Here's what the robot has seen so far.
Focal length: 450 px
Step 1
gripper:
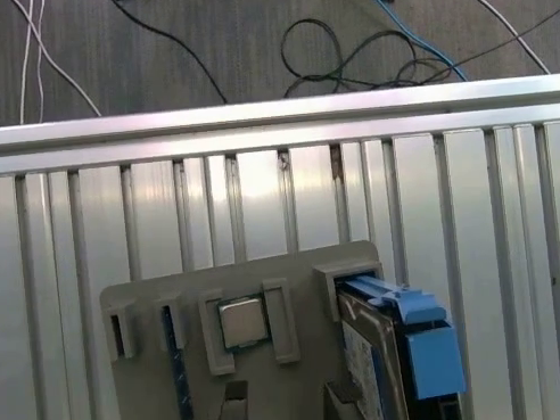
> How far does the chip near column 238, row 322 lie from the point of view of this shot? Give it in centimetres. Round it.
Looks like 32 cm.
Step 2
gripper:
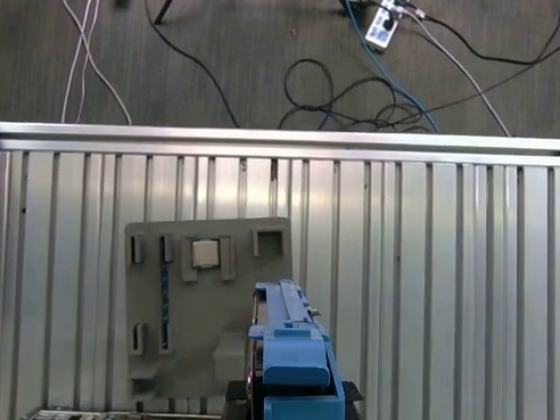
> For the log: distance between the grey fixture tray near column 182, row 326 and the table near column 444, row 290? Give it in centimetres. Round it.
~33 cm
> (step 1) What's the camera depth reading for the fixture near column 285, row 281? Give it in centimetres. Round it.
Roughly 32 cm.
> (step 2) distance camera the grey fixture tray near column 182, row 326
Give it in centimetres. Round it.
Maybe 55 cm.
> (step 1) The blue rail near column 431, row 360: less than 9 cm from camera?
no
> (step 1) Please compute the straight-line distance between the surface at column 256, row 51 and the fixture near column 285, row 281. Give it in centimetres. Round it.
They're about 101 cm apart.
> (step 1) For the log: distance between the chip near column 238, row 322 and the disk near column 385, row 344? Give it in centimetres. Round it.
It comes to 14 cm.
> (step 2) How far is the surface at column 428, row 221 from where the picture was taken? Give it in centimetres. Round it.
Depth: 59 cm.
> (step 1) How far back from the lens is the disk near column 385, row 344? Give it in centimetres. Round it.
That's 20 cm.
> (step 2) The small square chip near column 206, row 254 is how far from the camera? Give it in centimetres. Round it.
The small square chip near column 206, row 254 sits about 55 cm away.
